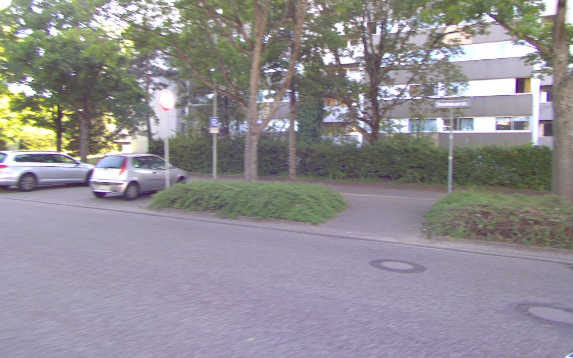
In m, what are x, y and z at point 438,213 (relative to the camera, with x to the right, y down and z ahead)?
(3.20, 0.68, 8.95)

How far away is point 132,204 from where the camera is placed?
11.4 metres

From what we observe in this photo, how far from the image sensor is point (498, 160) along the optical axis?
16950mm

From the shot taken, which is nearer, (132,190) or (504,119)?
(132,190)

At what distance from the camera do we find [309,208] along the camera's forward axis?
31.6 ft

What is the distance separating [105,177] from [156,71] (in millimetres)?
30125

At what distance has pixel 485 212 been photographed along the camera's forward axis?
839 cm

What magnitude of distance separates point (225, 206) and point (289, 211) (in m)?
1.78

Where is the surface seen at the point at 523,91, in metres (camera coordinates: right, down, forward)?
(18.50, -6.67, 33.10)

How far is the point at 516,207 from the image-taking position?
818 centimetres

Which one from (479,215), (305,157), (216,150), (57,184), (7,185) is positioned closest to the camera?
(479,215)

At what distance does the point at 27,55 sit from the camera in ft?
58.2

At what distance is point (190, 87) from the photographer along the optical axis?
21421 mm

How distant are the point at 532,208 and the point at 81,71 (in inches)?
772

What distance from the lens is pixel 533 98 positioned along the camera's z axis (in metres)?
32.9

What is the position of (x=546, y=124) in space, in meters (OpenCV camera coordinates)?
(23.19, -4.81, 38.25)

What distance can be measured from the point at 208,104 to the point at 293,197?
51.5ft

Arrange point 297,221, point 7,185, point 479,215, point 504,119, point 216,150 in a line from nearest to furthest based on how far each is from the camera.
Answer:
point 479,215 < point 297,221 < point 7,185 < point 216,150 < point 504,119

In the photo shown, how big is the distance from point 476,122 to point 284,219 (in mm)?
30153

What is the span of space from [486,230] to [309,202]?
146 inches

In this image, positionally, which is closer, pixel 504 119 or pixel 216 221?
pixel 216 221

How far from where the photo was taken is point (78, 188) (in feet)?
49.0

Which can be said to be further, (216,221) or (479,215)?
(216,221)
